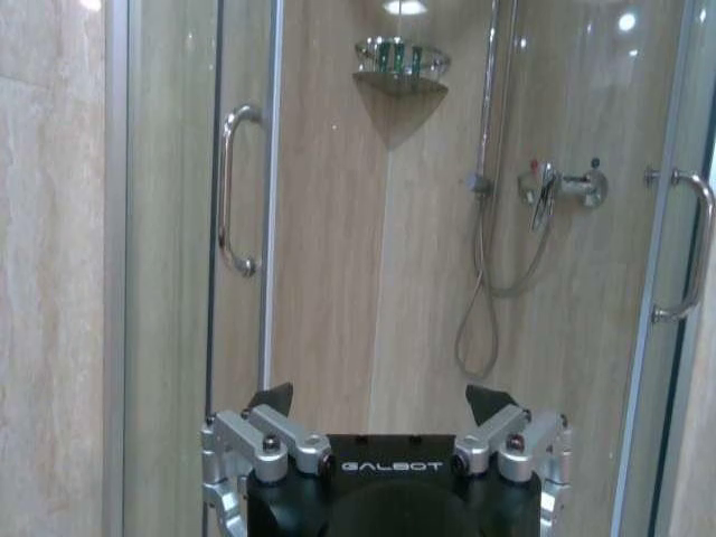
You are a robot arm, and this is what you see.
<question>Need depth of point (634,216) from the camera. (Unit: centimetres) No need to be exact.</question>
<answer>83 cm</answer>
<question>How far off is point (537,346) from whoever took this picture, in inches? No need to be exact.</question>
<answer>38 in</answer>
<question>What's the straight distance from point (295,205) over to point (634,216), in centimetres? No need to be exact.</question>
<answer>84 cm</answer>
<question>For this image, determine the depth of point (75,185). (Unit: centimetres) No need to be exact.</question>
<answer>66 cm</answer>
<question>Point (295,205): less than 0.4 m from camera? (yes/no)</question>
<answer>no</answer>
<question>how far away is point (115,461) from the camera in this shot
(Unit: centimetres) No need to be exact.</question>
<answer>72 cm</answer>
